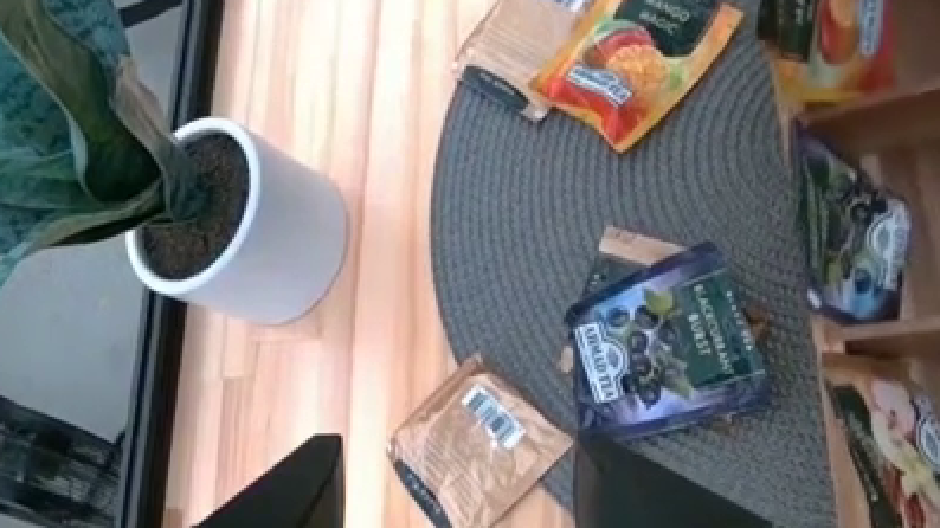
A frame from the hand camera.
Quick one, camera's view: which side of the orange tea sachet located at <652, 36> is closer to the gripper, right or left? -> Left
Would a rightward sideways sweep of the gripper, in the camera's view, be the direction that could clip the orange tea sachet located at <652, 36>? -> Yes
